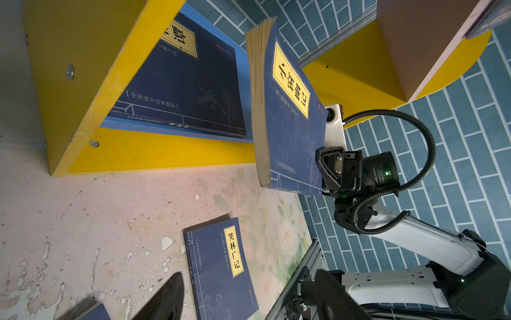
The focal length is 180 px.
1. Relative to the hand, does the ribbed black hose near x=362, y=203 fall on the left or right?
right
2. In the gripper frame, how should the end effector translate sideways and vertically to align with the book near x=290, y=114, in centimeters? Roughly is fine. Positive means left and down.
[-4, -6]
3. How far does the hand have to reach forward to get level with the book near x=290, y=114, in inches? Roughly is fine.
5
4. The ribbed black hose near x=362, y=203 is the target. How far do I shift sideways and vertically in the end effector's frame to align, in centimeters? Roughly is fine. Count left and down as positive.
[-21, 10]
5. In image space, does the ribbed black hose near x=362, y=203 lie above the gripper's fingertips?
yes
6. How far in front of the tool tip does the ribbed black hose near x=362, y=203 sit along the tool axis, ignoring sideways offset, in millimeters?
209
